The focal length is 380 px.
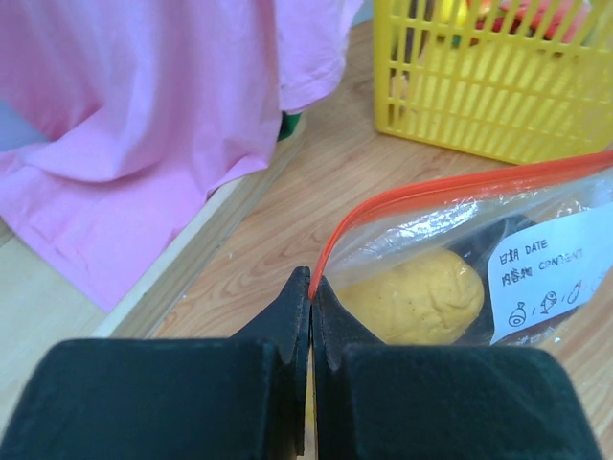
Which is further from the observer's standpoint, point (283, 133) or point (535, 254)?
point (283, 133)

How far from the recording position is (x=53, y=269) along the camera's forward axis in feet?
1.313

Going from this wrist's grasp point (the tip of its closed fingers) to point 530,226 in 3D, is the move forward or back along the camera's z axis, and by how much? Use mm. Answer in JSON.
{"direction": "forward", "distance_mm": 28}

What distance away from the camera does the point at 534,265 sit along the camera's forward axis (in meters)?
0.181

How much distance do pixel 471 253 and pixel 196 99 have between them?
0.326 metres

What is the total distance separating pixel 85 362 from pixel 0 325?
1.469ft

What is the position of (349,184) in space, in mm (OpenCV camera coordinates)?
(46, -61, 466)

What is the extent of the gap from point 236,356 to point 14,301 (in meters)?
0.461

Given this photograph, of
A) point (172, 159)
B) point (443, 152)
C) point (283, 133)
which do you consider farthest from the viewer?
point (443, 152)

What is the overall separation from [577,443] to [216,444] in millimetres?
29

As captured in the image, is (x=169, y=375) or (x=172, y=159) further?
(x=172, y=159)

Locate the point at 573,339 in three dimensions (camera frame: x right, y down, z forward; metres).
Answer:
(0.245, 0.100, 0.347)

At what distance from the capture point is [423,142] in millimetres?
503

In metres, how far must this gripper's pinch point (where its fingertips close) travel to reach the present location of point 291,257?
0.260

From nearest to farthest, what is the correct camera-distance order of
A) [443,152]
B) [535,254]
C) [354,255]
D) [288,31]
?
[354,255]
[535,254]
[288,31]
[443,152]

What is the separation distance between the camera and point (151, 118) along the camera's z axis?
37.4 centimetres

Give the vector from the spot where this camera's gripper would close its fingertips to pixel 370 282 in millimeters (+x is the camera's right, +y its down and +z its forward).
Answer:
(26, 3, 16)

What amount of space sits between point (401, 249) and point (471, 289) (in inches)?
1.64

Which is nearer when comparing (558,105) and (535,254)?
(535,254)

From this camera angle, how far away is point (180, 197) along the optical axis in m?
0.445

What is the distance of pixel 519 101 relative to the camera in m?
0.390

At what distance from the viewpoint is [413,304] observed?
0.550 feet

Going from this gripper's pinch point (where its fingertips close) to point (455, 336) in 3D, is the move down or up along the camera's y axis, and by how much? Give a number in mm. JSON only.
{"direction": "down", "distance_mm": 31}

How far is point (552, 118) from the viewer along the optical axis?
396 millimetres

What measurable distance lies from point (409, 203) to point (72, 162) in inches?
16.62

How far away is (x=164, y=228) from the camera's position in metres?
0.423

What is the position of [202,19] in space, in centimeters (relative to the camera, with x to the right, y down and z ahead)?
(-9.2, -17.8, 30.9)
